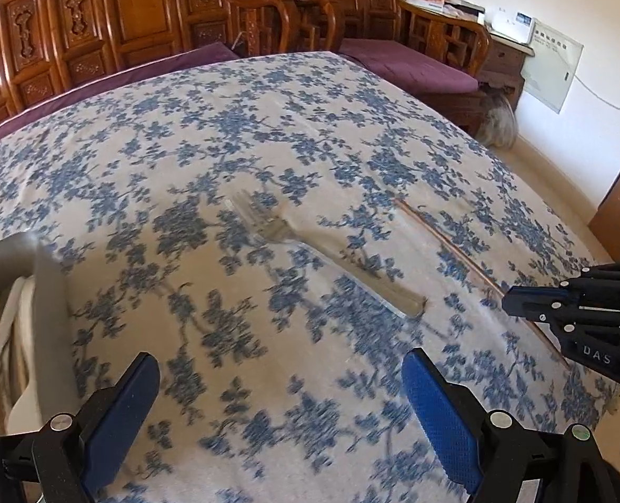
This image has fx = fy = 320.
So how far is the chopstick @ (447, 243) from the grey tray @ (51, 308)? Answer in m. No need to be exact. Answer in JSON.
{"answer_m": 0.33}

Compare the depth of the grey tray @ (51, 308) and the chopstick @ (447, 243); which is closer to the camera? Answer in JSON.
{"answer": "grey tray"}

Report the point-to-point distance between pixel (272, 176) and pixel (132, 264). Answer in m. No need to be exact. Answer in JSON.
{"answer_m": 0.16}

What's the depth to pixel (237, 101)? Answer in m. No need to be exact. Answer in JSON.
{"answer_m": 0.44}

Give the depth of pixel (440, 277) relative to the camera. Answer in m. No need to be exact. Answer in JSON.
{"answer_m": 0.25}

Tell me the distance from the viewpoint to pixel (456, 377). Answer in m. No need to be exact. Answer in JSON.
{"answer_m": 0.20}

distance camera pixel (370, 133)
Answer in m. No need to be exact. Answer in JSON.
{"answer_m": 0.40}

